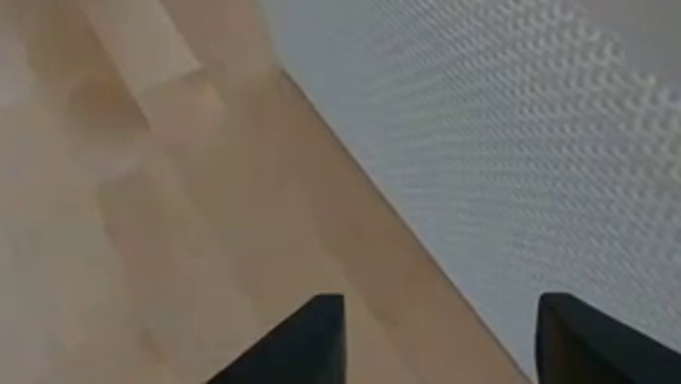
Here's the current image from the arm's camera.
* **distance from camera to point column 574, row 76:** 0.161m.
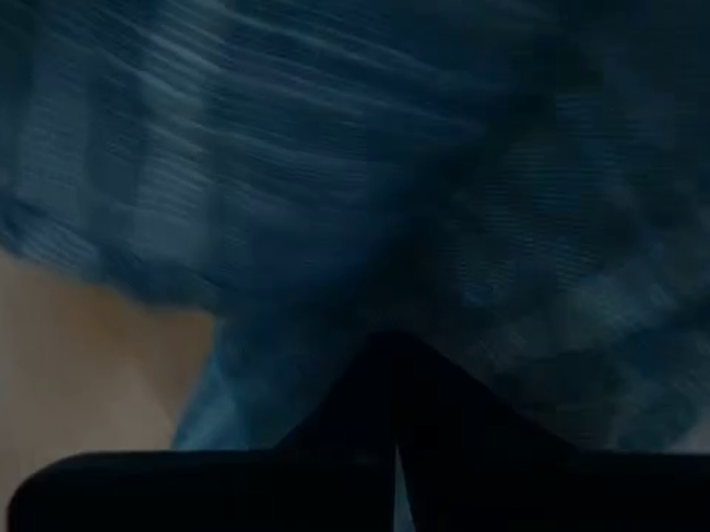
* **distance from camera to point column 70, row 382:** 0.193m.
